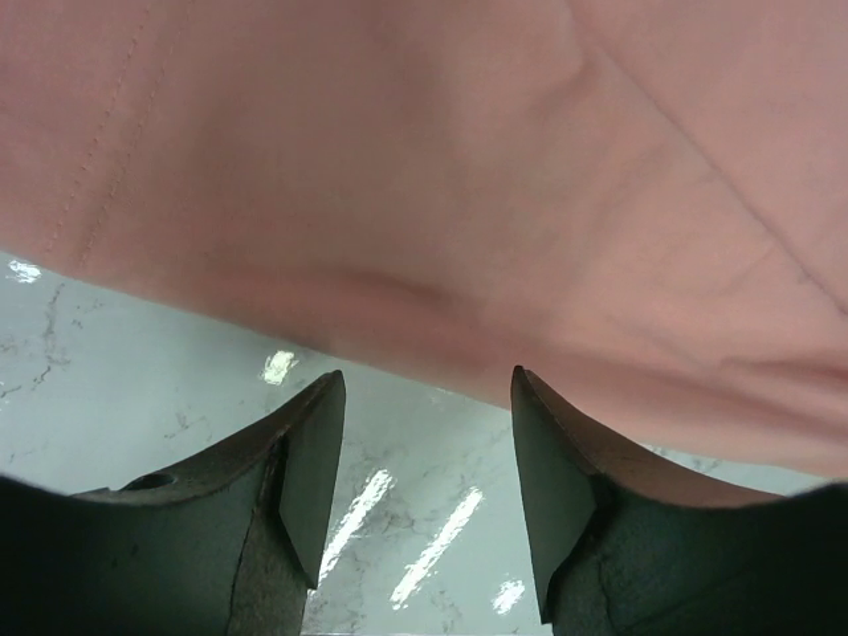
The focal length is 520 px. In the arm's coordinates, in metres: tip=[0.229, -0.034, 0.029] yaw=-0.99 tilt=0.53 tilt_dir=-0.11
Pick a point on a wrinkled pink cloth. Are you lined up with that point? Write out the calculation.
Wrinkled pink cloth: pixel (448, 192)
Going straight down, the gripper lands at: (402, 349)
Error right in the image ≈ 0.014 m
Error up in the image ≈ 0.049 m
Image right, in the arm's axes = (cos(yaw), sin(yaw)) = (cos(-0.99), sin(-0.99)) = (0.549, -0.836)
Image up, in the arm's axes = (-sin(yaw), cos(yaw)) = (0.836, 0.549)
Move = error right × image right + error up × image up = 0.014 × (0.549, -0.836) + 0.049 × (0.836, 0.549) = (0.049, 0.015) m
New position = tip + move = (0.229, -0.034) + (0.049, 0.015) = (0.278, -0.019) m
Distance to move = √(0.049² + 0.015²) = 0.051 m
Lined up (within 0.02 m)? 0.051 ≥ 0.02, so no
